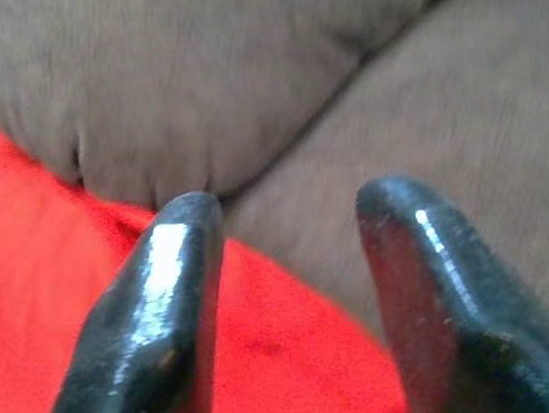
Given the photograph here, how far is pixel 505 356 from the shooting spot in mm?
58

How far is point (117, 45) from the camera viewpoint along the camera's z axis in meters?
0.214

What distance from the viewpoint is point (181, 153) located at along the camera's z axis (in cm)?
23.2

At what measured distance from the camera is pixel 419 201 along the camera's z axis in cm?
8.0

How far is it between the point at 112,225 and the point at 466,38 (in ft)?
0.749

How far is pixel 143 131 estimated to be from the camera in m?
0.222

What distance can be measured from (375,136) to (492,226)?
7.9 centimetres

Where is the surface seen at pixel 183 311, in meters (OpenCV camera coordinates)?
(-0.012, 0.014, 0.061)

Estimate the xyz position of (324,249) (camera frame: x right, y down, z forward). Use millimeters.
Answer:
(24, 22, 238)

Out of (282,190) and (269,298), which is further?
(282,190)

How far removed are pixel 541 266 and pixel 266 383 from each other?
0.124 metres

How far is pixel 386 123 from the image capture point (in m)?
0.264

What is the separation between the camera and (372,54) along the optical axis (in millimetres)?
283

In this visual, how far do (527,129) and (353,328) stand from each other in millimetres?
131

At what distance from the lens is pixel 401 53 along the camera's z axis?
29.0 centimetres

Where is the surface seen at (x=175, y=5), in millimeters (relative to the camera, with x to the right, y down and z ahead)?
(-46, -94, 221)

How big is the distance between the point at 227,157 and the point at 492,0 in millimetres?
195

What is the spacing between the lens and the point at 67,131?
0.704 ft

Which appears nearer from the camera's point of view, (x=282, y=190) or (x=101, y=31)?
(x=101, y=31)

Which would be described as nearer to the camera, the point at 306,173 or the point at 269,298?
the point at 269,298
